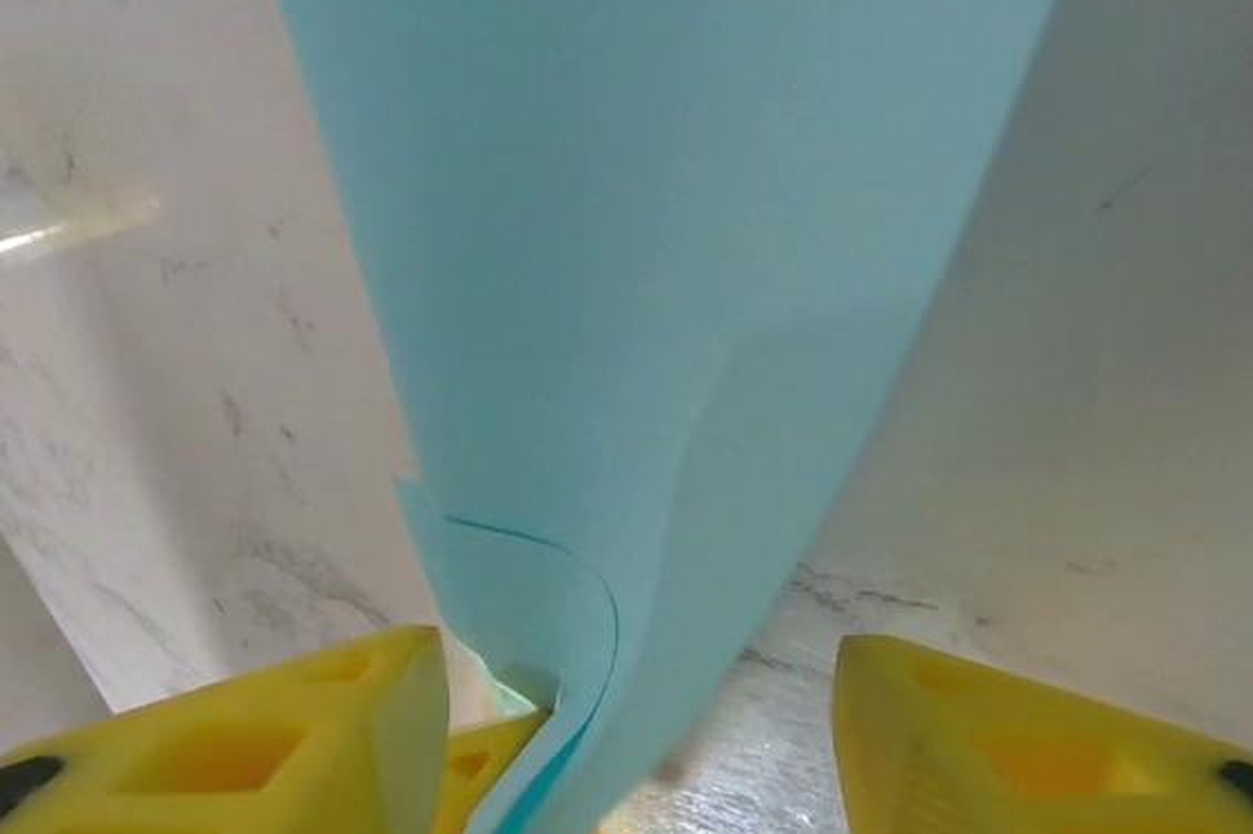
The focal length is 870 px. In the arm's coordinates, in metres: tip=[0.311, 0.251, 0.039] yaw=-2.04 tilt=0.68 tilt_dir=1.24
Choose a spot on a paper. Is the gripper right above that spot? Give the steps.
Paper: at (665, 71)
Where the gripper would land: (766, 549)
Gap right in the picture ≈ -0.015 m
Gap up in the picture ≈ 0.058 m
Picture right, in the arm's axes = (cos(yaw), sin(yaw)) = (cos(-2.04), sin(-2.04)) = (-0.452, -0.892)
Picture up, in the arm's axes = (-sin(yaw), cos(yaw)) = (0.892, -0.452)
Move = gap right × picture right + gap up × picture up = -0.015 × (-0.452, -0.892) + 0.058 × (0.892, -0.452) = (0.059, -0.013) m
New position = tip + move = (0.311, 0.251) + (0.059, -0.013) = (0.370, 0.238) m
Length of the move = √(0.059² + (-0.013)²) = 0.060 m
Lined up (within 0.02 m)? 0.060 ≥ 0.02, so no
